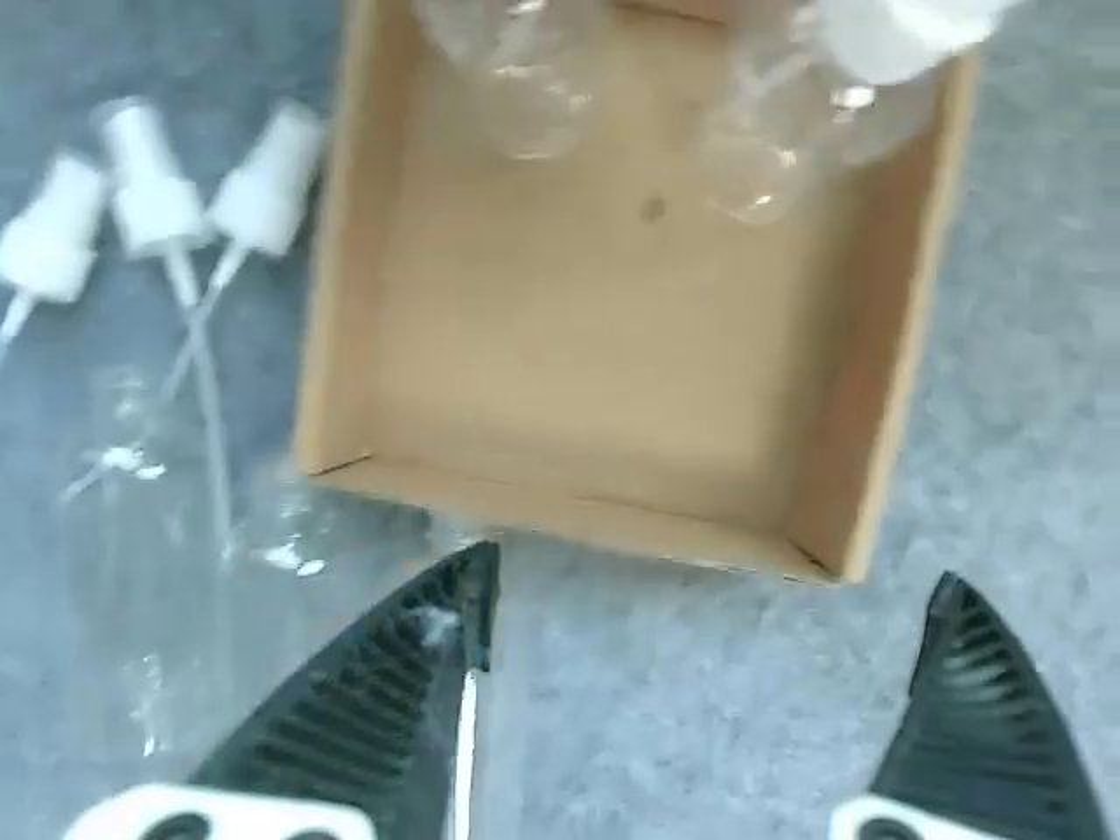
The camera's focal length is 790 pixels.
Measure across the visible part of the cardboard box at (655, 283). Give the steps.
True span ≈ 15.5 cm
Endpoints: (320, 228), (923, 327)
Span in the image = √((923 - 320)² + (327 - 228)²) = 611 px
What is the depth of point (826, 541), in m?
0.218
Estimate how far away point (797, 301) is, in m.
0.241
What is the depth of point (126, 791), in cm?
26.0
